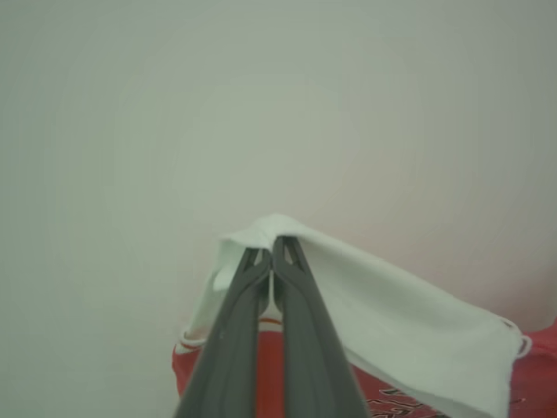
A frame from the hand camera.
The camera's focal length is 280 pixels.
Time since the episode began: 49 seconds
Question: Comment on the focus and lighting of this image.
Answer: Slightly soft and dim, with a greenish tint.

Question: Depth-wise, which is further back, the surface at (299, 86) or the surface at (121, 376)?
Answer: the surface at (299, 86)

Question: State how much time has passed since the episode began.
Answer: 49 seconds have passed since the episode began.

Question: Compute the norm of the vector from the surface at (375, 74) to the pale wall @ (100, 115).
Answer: approximately 255 millimetres

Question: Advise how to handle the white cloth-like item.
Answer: Pinch it gently and lift slowly.

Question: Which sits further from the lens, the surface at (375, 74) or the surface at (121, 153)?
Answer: the surface at (375, 74)

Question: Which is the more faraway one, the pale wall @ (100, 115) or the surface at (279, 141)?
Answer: the surface at (279, 141)

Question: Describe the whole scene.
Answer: Two dark gripper fingers come together on a white, cloth-like item that drapes down to the right. Red material with some dark and pale markings is visible behind and below it. A plain, pale background fills most of the view.

